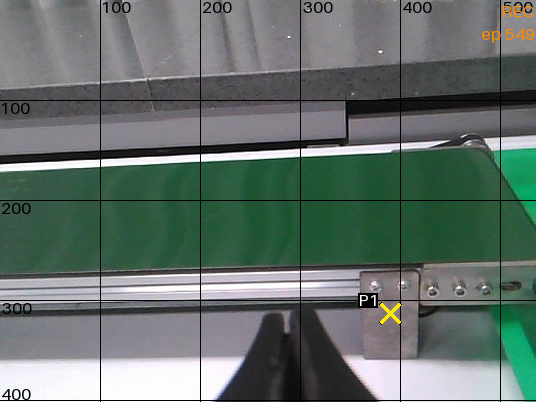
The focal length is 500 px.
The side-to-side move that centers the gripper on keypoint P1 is 2.4 inches to the right.
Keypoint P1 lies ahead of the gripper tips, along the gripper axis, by 6.2 inches.
